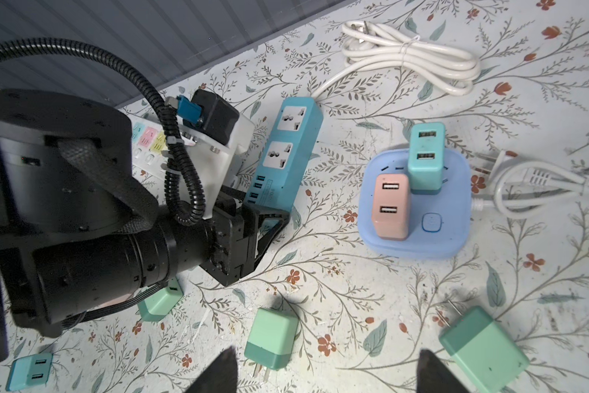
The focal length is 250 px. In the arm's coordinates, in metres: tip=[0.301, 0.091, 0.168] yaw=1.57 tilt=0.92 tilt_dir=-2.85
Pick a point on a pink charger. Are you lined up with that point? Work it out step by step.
Pink charger: pixel (391, 206)
Spot straight below the gripper: (386, 345)
Offset right in the picture ≈ 0.024 m
Offset up in the picture ≈ 0.091 m
Picture right, in the arm's axes = (cos(yaw), sin(yaw)) = (cos(1.57), sin(1.57)) = (0.001, 1.000)
Picture up, in the arm's axes = (-sin(yaw), cos(yaw)) = (-1.000, 0.001)
Move = offset right × picture right + offset up × picture up = 0.024 × (0.001, 1.000) + 0.091 × (-1.000, 0.001) = (-0.091, 0.024) m
Goal = tip + move = (0.301, 0.091) + (-0.091, 0.024) = (0.210, 0.115) m
Length of the move = √((-0.091)² + 0.024²) = 0.094 m
Lined up (within 0.02 m)? 0.094 ≥ 0.02, so no
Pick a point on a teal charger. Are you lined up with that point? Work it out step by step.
Teal charger: pixel (427, 159)
Spot straight below the gripper: (386, 345)
Offset right in the picture ≈ 0.054 m
Offset up in the picture ≈ 0.122 m
Picture right, in the arm's axes = (cos(yaw), sin(yaw)) = (cos(1.57), sin(1.57)) = (0.001, 1.000)
Picture up, in the arm's axes = (-sin(yaw), cos(yaw)) = (-1.000, 0.001)
Move = offset right × picture right + offset up × picture up = 0.054 × (0.001, 1.000) + 0.122 × (-1.000, 0.001) = (-0.122, 0.054) m
Goal = tip + move = (0.301, 0.091) + (-0.122, 0.054) = (0.179, 0.145) m
Length of the move = √((-0.122)² + 0.054²) = 0.133 m
Lined up (within 0.02 m)? 0.133 ≥ 0.02, so no
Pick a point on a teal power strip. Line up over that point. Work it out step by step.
Teal power strip: pixel (288, 148)
Spot straight below the gripper: (386, 345)
Offset right in the picture ≈ -0.094 m
Offset up in the picture ≈ 0.206 m
Picture right, in the arm's axes = (cos(yaw), sin(yaw)) = (cos(1.57), sin(1.57)) = (0.001, 1.000)
Picture up, in the arm's axes = (-sin(yaw), cos(yaw)) = (-1.000, 0.001)
Move = offset right × picture right + offset up × picture up = -0.094 × (0.001, 1.000) + 0.206 × (-1.000, 0.001) = (-0.206, -0.094) m
Goal = tip + move = (0.301, 0.091) + (-0.206, -0.094) = (0.095, -0.003) m
Length of the move = √((-0.206)² + (-0.094)²) = 0.226 m
Lined up before the move (within 0.02 m)? 0.226 ≥ 0.02, so no
